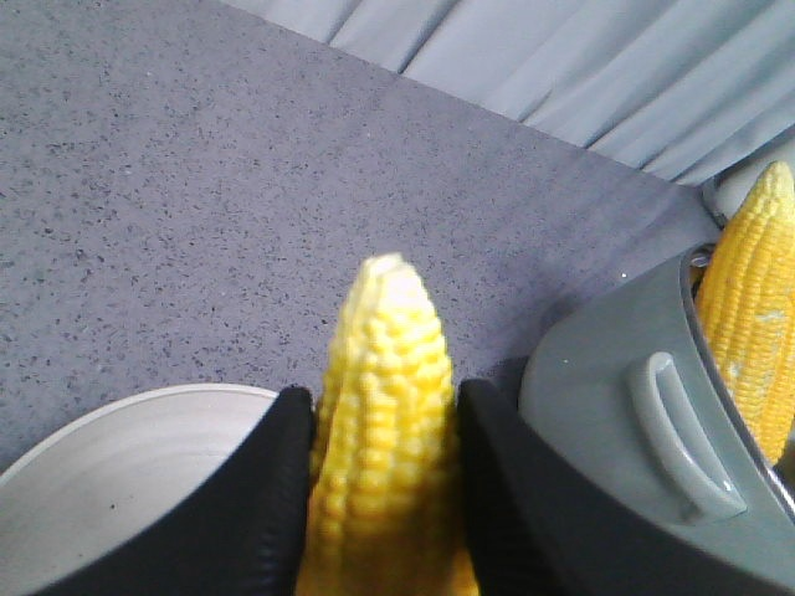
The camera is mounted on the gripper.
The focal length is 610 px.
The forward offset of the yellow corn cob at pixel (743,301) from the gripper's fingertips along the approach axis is 20.0 cm.
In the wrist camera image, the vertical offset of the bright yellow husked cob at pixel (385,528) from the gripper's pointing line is 0.3 cm down.
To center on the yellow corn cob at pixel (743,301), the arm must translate right.
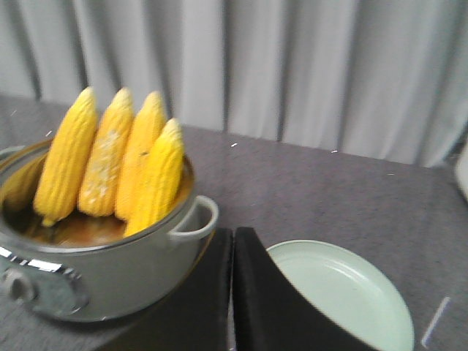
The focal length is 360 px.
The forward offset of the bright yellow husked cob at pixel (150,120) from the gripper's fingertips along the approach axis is 36.3 cm.
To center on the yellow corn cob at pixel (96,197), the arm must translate left.
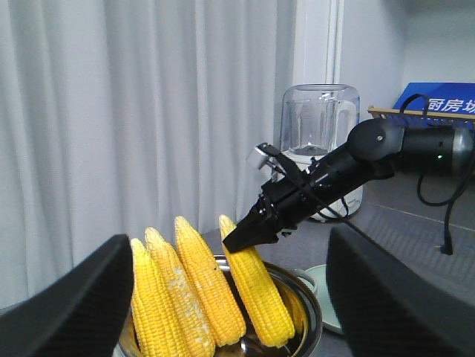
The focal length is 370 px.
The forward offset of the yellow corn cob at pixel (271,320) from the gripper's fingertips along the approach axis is 24.9 cm.
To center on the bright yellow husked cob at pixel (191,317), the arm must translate left.
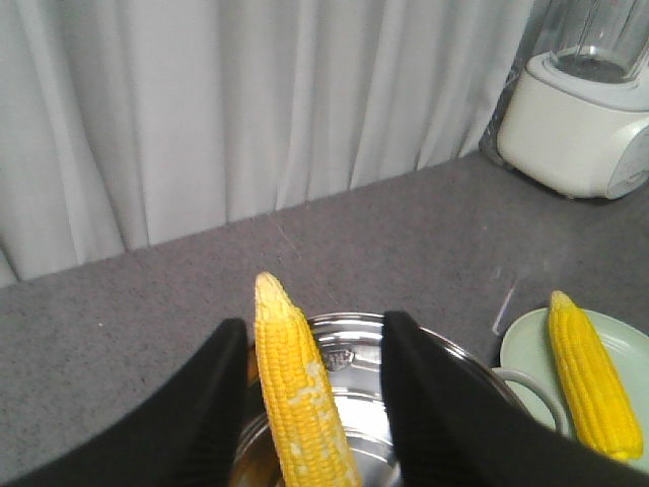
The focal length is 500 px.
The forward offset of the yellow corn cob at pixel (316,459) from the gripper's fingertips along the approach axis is 15.1 cm.
